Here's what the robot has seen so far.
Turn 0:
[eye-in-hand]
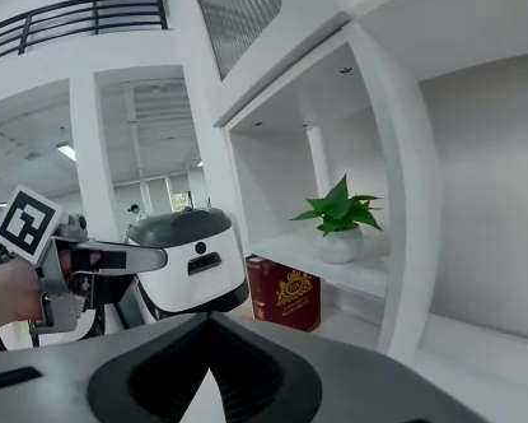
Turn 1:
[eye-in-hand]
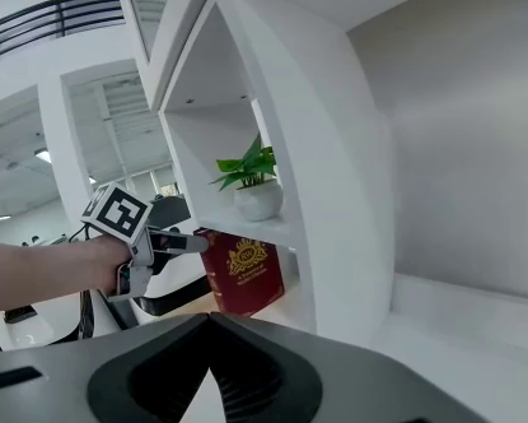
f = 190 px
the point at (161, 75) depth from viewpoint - 23.6cm.
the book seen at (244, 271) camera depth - 39.1cm.
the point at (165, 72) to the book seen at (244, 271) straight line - 39.1cm.
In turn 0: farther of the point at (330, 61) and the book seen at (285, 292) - The book seen at (285, 292).
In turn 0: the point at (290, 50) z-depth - 18.4cm.
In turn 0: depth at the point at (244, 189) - 37.3cm.
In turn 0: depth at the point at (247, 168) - 37.8cm.
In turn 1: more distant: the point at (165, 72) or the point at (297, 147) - The point at (165, 72).
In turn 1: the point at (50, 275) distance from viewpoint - 13.1cm.
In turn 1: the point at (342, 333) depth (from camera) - 22.2cm.
